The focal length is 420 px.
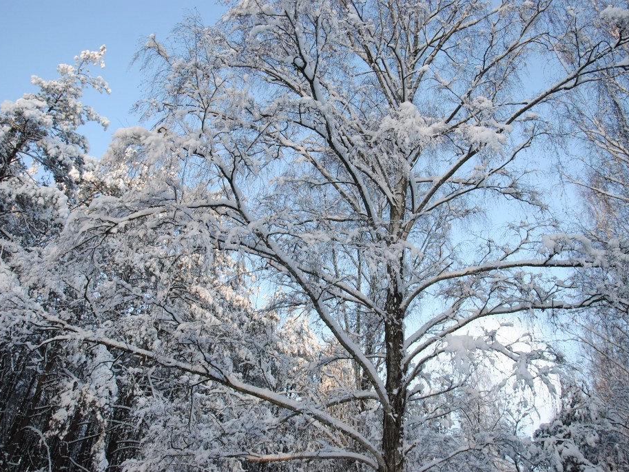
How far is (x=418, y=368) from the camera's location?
14.6 ft

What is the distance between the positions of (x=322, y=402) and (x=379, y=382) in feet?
3.10

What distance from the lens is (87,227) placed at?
3347 millimetres

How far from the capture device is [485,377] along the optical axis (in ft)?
15.7

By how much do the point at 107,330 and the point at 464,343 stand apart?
383 cm

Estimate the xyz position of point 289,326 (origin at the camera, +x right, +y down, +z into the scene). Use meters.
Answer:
(-0.31, 1.10, 5.13)

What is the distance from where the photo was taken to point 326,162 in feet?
20.2

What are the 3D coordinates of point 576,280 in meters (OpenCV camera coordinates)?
(2.60, 0.44, 4.11)

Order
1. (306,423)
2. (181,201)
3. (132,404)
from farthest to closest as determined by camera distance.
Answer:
(132,404) → (306,423) → (181,201)

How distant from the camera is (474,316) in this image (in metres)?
4.46

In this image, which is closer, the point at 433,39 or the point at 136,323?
the point at 136,323

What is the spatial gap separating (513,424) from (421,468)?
5.60ft

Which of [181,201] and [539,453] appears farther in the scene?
[539,453]

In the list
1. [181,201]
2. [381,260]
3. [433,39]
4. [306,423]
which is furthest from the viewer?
[433,39]

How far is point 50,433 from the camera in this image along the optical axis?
975 centimetres

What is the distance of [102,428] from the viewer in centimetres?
1237

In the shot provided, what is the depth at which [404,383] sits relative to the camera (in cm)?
454

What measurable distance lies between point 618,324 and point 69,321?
1123cm

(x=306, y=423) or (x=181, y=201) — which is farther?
(x=306, y=423)

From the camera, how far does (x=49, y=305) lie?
11.0m

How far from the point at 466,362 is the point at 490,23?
15.2 feet

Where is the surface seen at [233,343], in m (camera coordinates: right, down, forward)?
(-0.92, 1.23, 4.82)

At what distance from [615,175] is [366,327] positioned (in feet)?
17.3
